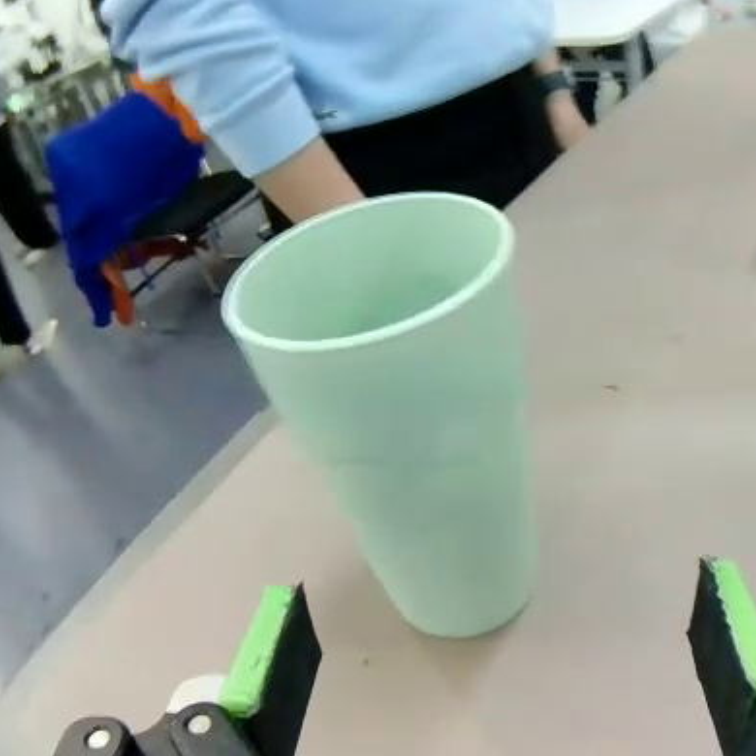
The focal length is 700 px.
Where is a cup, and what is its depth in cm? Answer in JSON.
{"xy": [435, 369], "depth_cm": 18.1}
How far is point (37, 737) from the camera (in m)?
0.265
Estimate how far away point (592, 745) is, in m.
0.229
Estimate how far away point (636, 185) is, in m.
0.564
